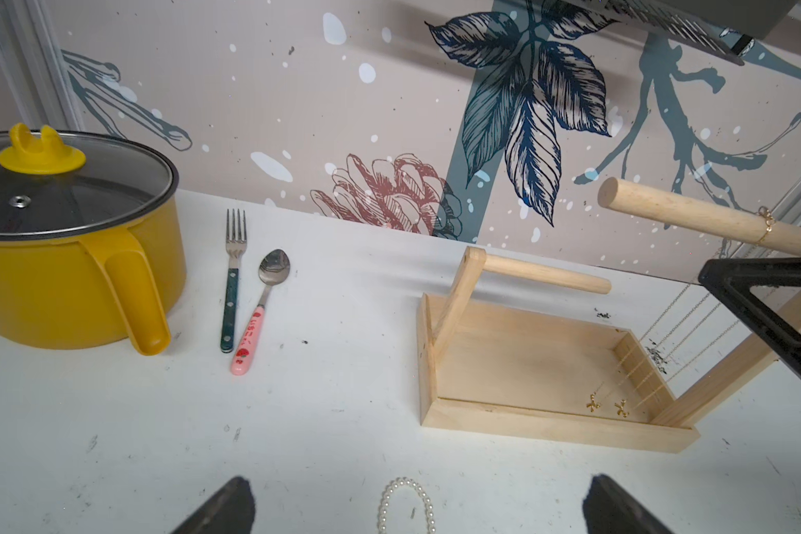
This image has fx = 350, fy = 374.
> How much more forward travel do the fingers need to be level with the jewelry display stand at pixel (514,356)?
298mm.
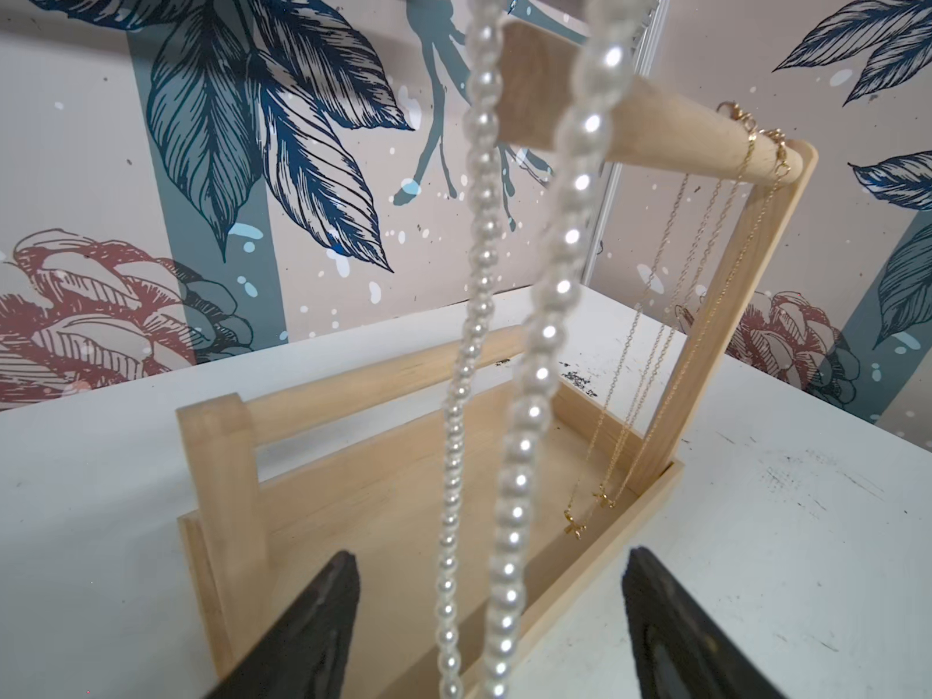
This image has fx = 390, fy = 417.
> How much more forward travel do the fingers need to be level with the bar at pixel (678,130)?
50mm.
